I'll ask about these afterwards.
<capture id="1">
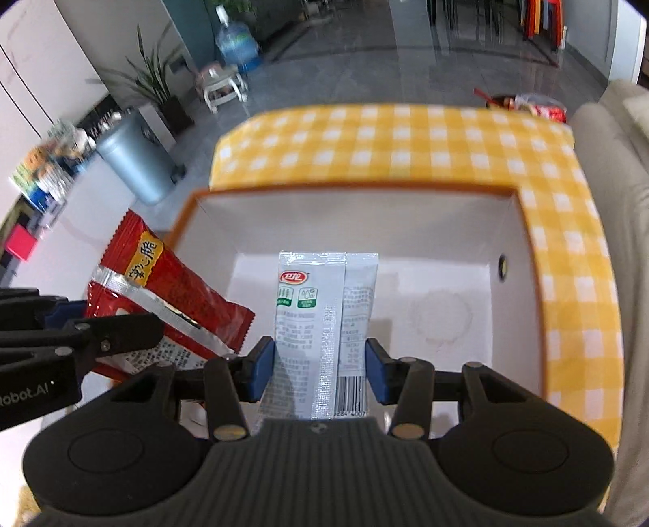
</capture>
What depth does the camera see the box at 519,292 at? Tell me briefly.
0.179 m.
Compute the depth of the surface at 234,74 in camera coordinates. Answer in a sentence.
It's about 1.453 m away.
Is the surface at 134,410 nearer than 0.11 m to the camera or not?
yep
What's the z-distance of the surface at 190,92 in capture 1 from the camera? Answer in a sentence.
That's 1.749 m.
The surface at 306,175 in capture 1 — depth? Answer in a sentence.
I'd say 0.419 m.
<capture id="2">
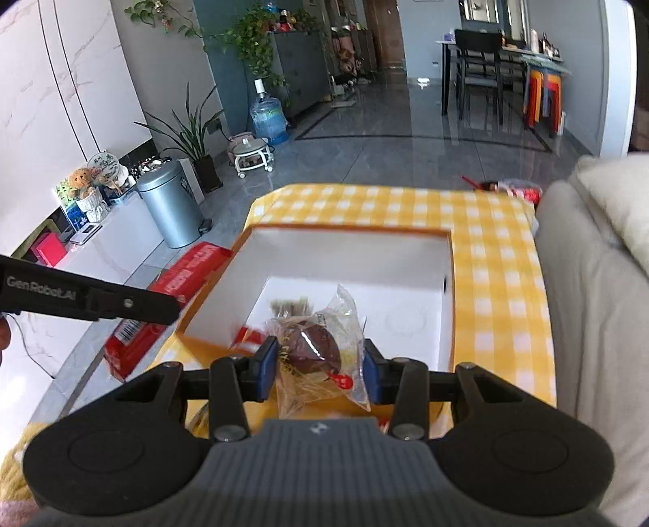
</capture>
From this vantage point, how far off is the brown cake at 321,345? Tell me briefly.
0.131 m from the camera.
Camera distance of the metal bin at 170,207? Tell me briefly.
Roughly 1.290 m from the viewpoint.
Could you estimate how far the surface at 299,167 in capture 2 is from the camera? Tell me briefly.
Roughly 1.881 m from the viewpoint.
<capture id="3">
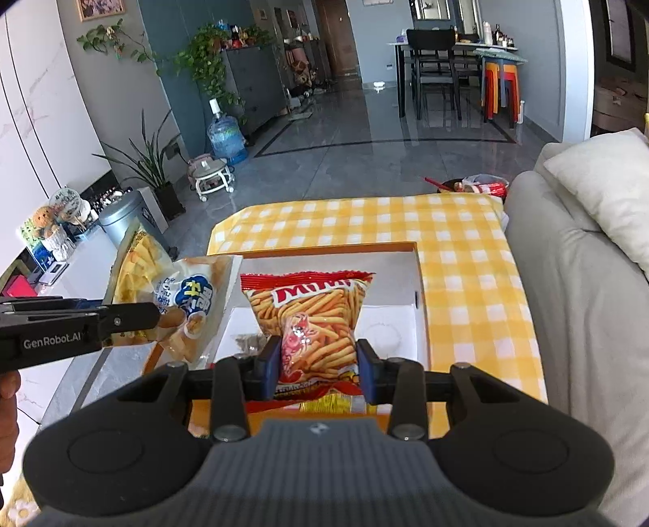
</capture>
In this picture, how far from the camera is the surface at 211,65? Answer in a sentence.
It's 1.973 m away.
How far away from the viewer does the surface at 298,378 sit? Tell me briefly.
0.125 m or so.
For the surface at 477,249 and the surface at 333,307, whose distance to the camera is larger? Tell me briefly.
Probably the surface at 477,249.
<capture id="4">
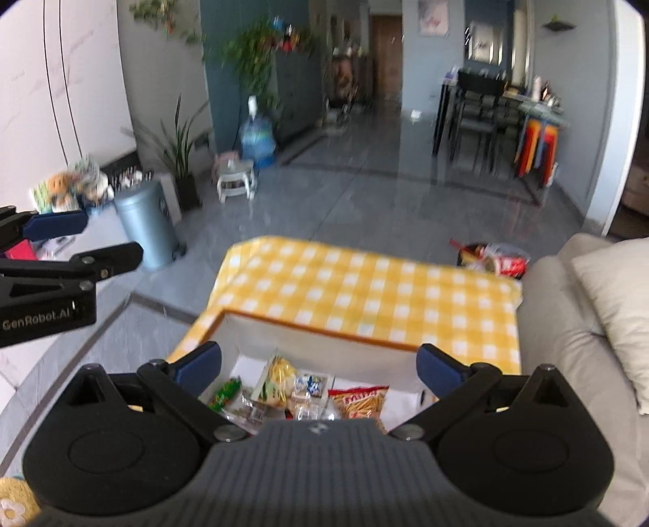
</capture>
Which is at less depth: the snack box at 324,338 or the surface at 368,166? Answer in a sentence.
The snack box at 324,338 is closer to the camera.
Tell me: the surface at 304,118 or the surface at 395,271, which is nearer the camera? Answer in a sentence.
Pretty sure it's the surface at 395,271.
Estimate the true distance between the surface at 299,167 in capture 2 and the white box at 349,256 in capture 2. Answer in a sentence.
I'd say 1.600 m.
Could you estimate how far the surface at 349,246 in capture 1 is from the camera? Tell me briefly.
Approximately 0.304 m.
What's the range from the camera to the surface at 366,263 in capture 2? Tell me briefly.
Approximately 0.434 m.
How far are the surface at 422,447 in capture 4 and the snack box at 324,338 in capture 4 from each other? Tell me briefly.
Looks like 0.332 m.
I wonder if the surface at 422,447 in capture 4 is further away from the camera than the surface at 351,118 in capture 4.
nope
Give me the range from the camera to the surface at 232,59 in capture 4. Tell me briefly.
Close to 1.866 m.
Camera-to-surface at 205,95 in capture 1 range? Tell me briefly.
Roughly 1.464 m from the viewpoint.
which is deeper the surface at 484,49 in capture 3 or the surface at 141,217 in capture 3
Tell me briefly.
Probably the surface at 484,49 in capture 3.
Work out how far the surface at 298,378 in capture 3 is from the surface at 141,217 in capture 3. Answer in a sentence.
I'd say 1.382 m.
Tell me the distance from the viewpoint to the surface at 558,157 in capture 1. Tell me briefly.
Around 0.330 m.
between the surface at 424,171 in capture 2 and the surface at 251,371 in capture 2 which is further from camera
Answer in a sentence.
I'd go with the surface at 424,171 in capture 2.
